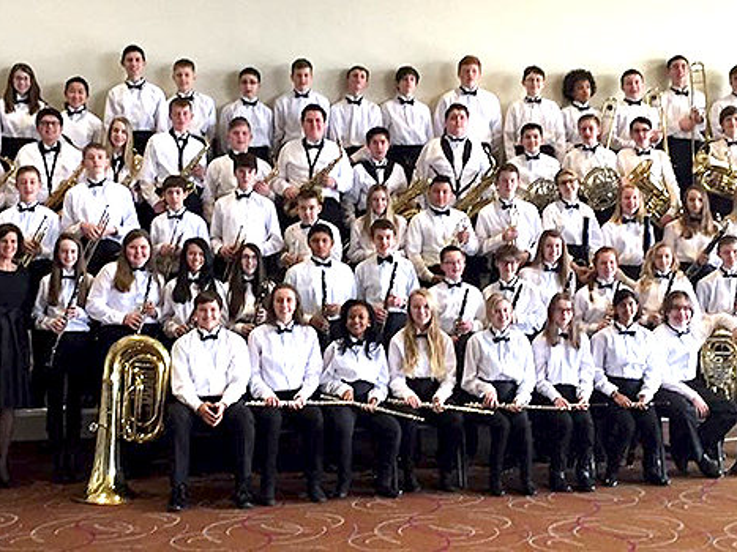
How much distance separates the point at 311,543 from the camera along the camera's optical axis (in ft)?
14.5

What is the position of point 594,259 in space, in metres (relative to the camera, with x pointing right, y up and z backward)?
(1.31, 0.10, -6.45)

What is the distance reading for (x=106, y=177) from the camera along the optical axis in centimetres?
670

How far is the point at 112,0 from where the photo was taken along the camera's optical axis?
7.73 meters

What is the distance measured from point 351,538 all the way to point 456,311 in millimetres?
2015

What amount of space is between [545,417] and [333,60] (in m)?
3.50

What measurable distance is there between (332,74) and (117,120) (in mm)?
1700

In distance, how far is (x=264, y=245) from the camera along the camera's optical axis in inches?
265

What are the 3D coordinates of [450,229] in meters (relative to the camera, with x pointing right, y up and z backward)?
(0.51, 0.29, -6.84)

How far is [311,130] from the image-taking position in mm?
7174

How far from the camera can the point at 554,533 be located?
15.0ft

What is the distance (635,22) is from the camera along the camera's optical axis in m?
8.36

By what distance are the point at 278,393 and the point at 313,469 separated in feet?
1.51

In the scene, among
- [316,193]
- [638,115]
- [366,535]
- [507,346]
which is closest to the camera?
[366,535]

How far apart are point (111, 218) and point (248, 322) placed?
118 cm

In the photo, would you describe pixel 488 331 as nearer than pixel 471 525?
No

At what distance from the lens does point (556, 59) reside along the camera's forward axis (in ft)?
27.1

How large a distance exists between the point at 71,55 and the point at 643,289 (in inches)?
163

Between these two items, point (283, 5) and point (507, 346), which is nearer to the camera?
point (507, 346)

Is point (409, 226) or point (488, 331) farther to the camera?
point (409, 226)

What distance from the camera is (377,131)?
7.23 metres

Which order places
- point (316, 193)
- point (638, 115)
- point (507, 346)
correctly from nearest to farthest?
point (507, 346), point (316, 193), point (638, 115)

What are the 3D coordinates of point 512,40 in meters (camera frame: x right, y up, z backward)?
(1.07, 1.75, -8.24)
